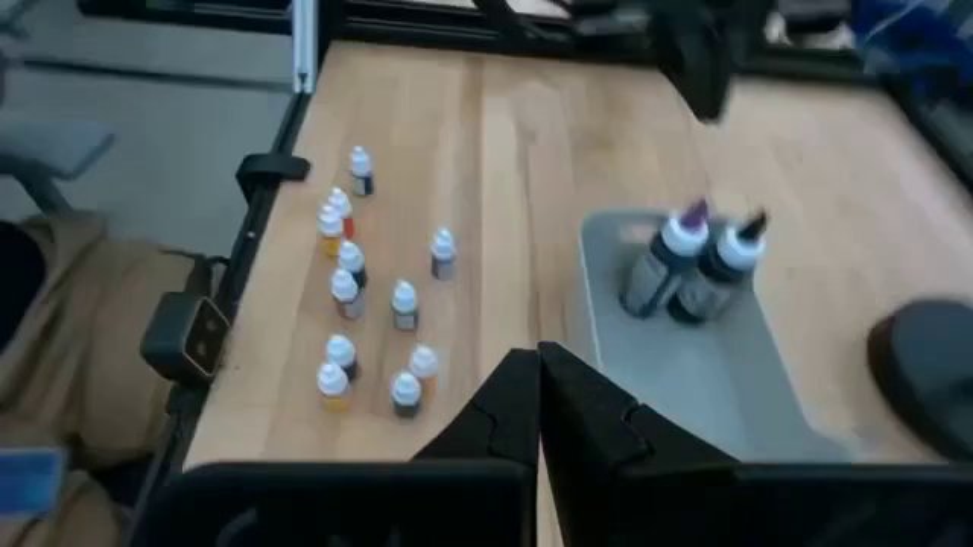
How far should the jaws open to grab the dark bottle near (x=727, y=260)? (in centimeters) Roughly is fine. 4 centimeters
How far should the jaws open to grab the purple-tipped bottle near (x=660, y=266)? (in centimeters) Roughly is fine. 3 centimeters
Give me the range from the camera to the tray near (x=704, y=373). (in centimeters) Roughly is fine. 38 centimeters
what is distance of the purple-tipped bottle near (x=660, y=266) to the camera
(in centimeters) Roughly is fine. 35 centimeters
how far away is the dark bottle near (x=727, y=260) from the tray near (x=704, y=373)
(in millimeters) 95 millimeters
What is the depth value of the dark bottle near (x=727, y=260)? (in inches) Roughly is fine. 13 inches
